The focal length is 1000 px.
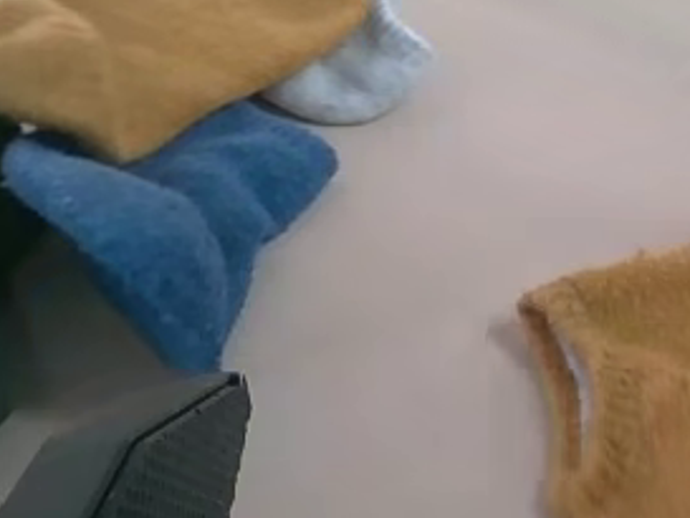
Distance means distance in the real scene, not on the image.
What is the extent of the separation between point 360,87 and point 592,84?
9.7 centimetres

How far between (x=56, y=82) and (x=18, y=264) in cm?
4.6

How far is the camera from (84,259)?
213 mm

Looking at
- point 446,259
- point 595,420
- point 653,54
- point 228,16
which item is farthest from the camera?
point 653,54

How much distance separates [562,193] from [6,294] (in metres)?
0.16

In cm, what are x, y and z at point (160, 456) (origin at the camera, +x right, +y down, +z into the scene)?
(-1.4, 1.6, 8.1)

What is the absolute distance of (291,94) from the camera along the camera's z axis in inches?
13.43

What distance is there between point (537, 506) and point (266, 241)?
0.11 meters

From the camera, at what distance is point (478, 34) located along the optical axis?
41.0 centimetres

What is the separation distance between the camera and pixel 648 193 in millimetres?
318

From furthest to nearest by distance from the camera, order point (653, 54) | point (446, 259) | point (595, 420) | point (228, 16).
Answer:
1. point (653, 54)
2. point (228, 16)
3. point (446, 259)
4. point (595, 420)

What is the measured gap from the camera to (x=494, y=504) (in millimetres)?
209

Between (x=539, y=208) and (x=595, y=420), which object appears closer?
(x=595, y=420)

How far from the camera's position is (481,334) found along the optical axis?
0.25m

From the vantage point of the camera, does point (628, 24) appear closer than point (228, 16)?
No

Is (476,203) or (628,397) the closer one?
(628,397)

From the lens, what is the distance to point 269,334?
249mm

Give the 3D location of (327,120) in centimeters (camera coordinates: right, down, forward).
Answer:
(-0.5, -4.6, 34.1)

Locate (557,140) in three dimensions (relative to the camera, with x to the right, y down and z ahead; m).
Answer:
(0.073, -0.041, 0.343)

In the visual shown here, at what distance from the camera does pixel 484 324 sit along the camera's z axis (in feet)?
0.84

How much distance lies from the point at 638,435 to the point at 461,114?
16.4 centimetres

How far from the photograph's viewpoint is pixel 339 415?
0.23 meters

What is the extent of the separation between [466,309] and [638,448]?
0.211ft
